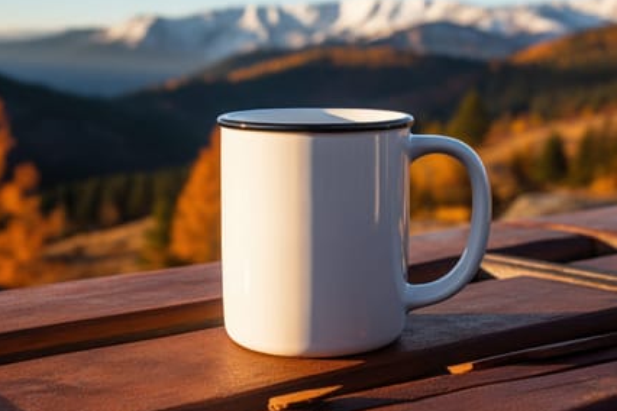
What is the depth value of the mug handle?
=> 21.4 in
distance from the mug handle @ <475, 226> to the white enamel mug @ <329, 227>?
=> 2.8 in
